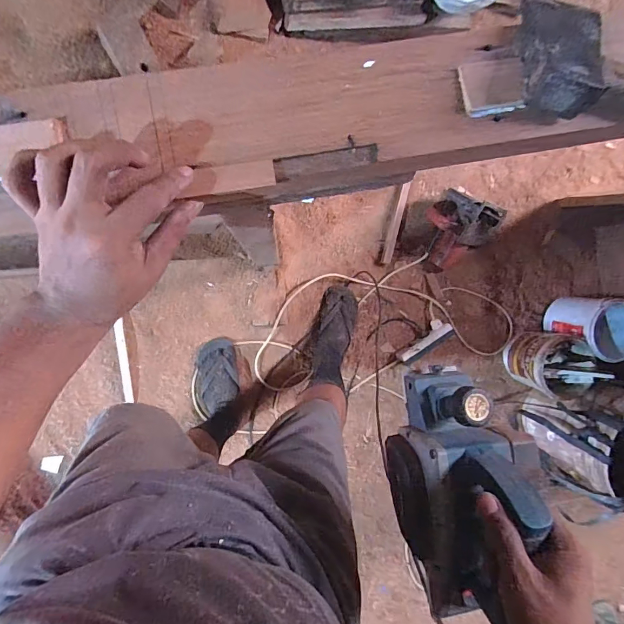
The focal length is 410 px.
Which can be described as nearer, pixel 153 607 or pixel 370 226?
pixel 153 607

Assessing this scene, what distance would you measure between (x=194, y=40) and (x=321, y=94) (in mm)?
715

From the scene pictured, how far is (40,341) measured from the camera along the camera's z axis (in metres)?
0.295

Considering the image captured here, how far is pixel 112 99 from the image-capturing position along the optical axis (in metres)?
0.335

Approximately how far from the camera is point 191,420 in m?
1.205

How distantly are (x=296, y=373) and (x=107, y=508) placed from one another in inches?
34.46

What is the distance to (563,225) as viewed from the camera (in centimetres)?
122.2

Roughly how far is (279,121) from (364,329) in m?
0.964

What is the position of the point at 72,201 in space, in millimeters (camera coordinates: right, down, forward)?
(-166, -76, 284)

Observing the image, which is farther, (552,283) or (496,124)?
(552,283)

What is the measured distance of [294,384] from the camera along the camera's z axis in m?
1.249

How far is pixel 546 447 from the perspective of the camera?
1.240m

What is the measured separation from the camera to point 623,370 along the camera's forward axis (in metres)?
1.103

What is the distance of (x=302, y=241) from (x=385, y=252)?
0.865 ft

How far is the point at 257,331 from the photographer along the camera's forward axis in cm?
116.9

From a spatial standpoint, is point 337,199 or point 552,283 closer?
point 337,199

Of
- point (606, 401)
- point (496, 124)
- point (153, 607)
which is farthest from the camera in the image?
point (606, 401)

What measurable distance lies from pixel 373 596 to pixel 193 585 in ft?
4.428

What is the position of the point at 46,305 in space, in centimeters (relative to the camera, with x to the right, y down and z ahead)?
(-20.4, -0.5, 31.6)

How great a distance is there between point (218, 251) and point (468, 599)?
0.831m

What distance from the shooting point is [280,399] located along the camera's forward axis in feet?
4.083

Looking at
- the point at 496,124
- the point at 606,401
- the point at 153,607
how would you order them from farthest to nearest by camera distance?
the point at 606,401, the point at 496,124, the point at 153,607

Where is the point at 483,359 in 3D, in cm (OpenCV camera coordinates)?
(56.1, 15.7, 134.8)
